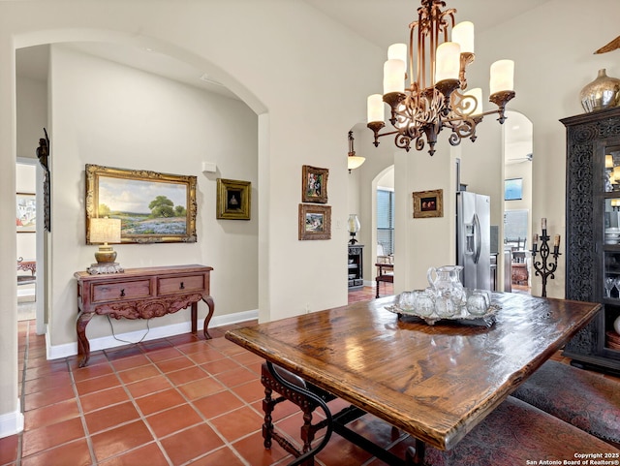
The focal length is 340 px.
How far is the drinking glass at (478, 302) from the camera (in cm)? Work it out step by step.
Edges: (478, 289), (478, 315)
Actual size ≈ 12.9 cm
Size in pixels = 315 - 289 = 26 px
Depth = focal length * actual size / size in pixels = 340 * 12.9 / 26 = 168.7 cm
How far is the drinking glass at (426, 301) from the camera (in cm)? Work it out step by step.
Edges: (425, 290), (425, 316)
Actual size ≈ 13.3 cm
Size in pixels = 316 - 290 = 26 px
Depth = focal length * actual size / size in pixels = 340 * 13.3 / 26 = 173.9 cm
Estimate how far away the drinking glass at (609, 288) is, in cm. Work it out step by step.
Edges: (609, 276), (609, 297)
Actual size ≈ 17.2 cm
Size in pixels = 297 - 276 = 21 px
Depth = focal length * actual size / size in pixels = 340 * 17.2 / 21 = 278.5 cm
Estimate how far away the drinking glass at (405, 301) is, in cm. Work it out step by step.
Edges: (405, 291), (405, 311)
Actual size ≈ 10.5 cm
Size in pixels = 311 - 291 = 20 px
Depth = focal length * actual size / size in pixels = 340 * 10.5 / 20 = 178.5 cm
